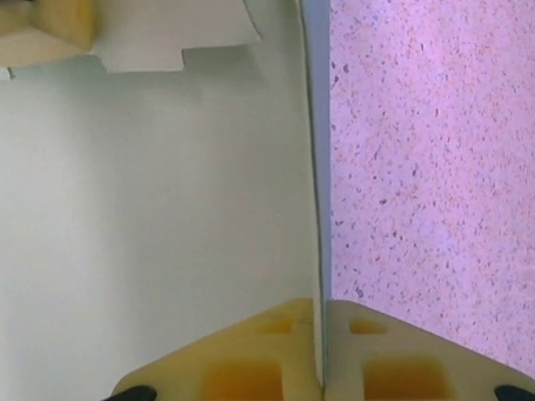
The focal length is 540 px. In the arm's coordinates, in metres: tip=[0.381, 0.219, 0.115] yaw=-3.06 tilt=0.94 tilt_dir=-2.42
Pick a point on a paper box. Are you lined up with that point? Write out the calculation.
Paper box: pixel (148, 245)
Spot straight below the gripper: (88, 259)
Offset right in the picture ≈ 0.014 m
Offset up in the picture ≈ 0.003 m
Picture right, in the arm's axes = (cos(yaw), sin(yaw)) = (cos(-3.06), sin(-3.06)) = (-0.997, -0.082)
Picture up, in the arm's axes = (-sin(yaw), cos(yaw)) = (0.082, -0.997)
Move = offset right · picture right + offset up · picture up = 0.014 · (-0.997, -0.082) + 0.003 · (0.082, -0.997) = (-0.014, -0.004) m
Goal = tip + move = (0.381, 0.219) + (-0.014, -0.004) = (0.367, 0.215) m
Distance to move = √((-0.014)² + (-0.004)²) = 0.015 m
Lined up (within 0.02 m)? 0.015 < 0.02, so yes
